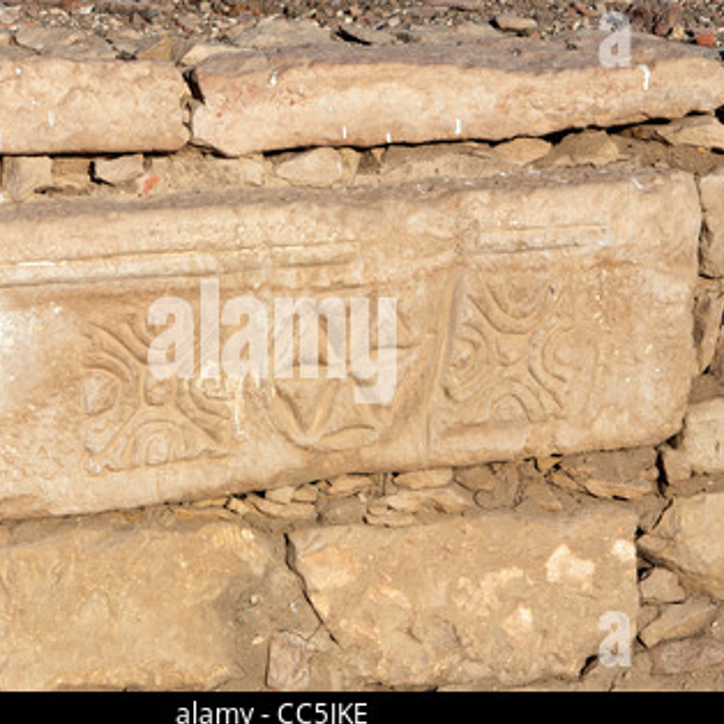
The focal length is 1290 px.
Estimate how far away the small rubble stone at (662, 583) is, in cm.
297.1
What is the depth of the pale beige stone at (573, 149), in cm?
278.1
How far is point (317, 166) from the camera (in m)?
2.625
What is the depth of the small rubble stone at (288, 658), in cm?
278.5
